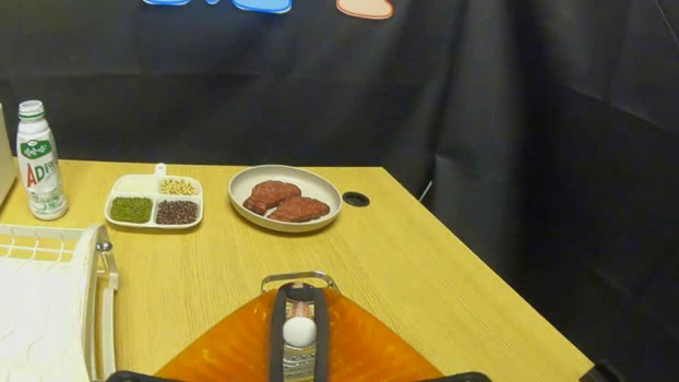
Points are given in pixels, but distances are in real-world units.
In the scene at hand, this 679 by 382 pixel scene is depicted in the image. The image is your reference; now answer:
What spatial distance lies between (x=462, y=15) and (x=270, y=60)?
329mm

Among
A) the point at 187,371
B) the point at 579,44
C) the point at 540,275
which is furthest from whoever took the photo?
the point at 540,275

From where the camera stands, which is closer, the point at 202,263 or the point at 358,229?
the point at 202,263

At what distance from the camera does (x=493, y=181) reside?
0.517 metres

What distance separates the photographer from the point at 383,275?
266mm

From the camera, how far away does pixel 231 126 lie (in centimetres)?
43.2

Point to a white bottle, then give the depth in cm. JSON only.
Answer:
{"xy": [39, 163], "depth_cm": 19.6}

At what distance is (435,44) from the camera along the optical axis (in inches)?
19.44

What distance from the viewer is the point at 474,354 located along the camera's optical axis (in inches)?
7.95

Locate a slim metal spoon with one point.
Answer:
[299, 333]

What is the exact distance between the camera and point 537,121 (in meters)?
0.459

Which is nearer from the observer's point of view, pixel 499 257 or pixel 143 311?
pixel 143 311

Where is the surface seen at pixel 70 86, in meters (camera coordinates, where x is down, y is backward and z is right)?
(-0.133, -0.318, -0.316)

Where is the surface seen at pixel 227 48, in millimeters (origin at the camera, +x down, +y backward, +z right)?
(-195, -383, -133)

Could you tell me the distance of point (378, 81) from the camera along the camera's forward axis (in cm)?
48.4

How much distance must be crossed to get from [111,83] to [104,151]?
9.9cm

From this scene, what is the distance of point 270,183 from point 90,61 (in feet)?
0.904

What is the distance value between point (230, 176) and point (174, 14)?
23.1 cm

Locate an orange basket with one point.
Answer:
(233, 353)

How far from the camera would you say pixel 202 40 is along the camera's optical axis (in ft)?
1.202
